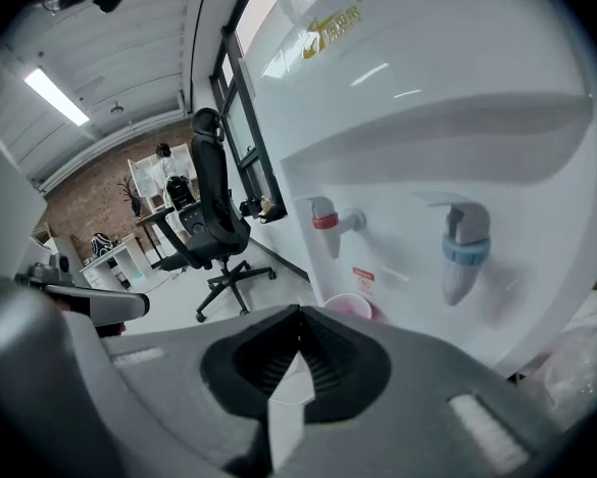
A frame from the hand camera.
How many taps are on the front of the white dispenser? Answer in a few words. Two taps
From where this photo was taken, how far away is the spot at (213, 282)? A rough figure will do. 128 cm.
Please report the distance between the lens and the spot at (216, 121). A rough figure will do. 75 cm.
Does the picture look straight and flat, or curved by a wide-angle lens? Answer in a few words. Curved by a wide-angle lens
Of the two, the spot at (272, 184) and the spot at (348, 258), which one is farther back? The spot at (272, 184).
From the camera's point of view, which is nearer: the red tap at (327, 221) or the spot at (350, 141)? The spot at (350, 141).
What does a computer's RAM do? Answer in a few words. Temporarily stores data in use
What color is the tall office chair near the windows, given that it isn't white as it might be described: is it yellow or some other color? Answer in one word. Black
